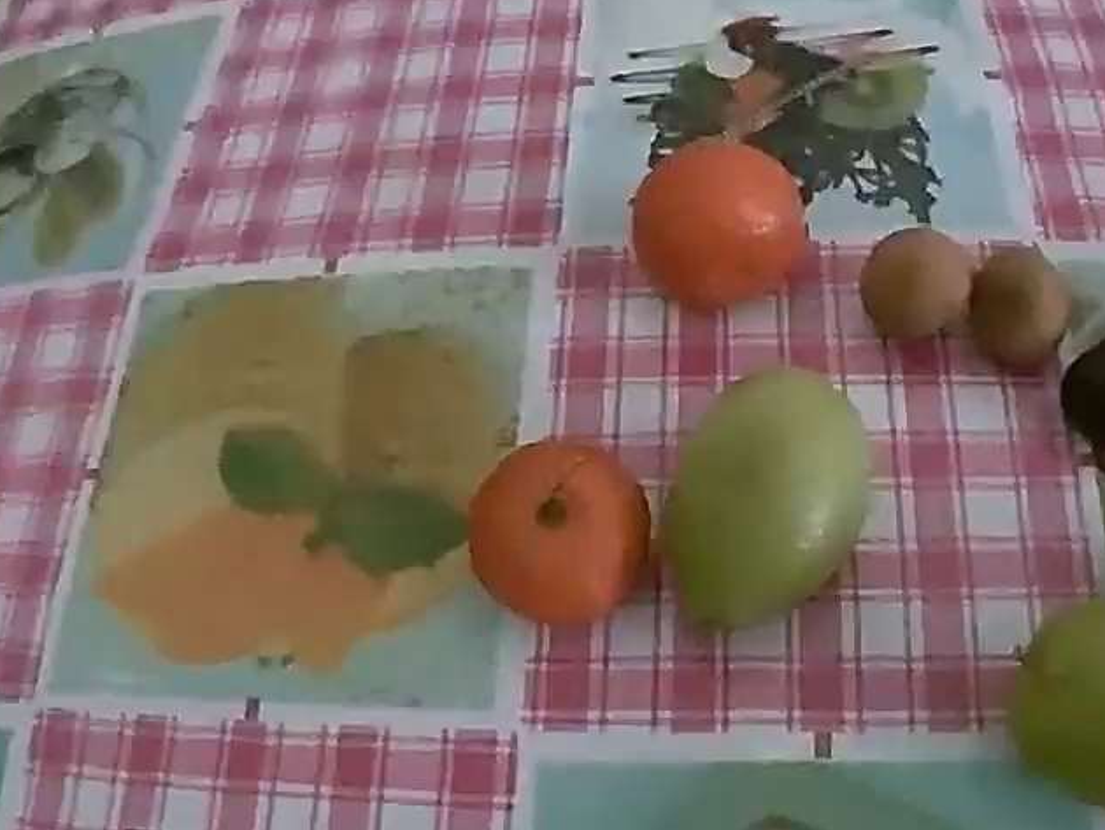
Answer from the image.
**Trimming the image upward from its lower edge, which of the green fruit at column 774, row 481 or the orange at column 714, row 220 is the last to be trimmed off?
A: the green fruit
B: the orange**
B

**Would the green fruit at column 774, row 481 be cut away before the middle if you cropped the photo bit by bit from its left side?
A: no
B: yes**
A

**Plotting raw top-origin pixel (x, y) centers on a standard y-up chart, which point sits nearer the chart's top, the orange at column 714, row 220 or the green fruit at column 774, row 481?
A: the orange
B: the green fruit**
B

